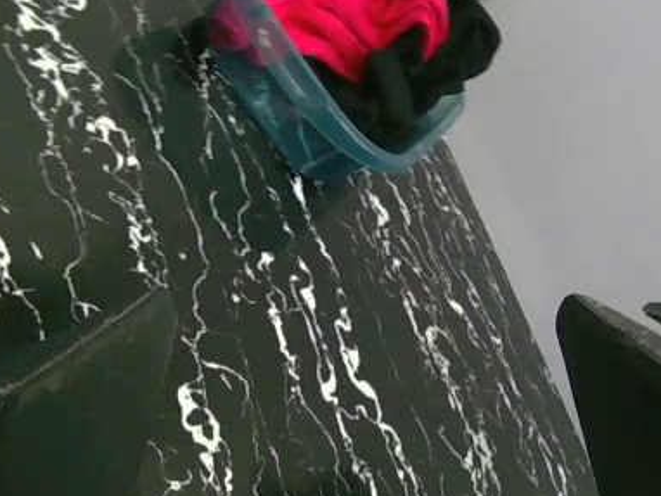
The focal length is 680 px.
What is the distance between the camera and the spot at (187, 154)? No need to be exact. 20 inches.
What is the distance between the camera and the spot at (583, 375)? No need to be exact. 5 inches.
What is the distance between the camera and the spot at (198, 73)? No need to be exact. 22 inches.
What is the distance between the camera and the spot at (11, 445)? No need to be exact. 3 inches.
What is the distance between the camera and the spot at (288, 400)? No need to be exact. 19 inches.
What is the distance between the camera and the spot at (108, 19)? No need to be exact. 20 inches.
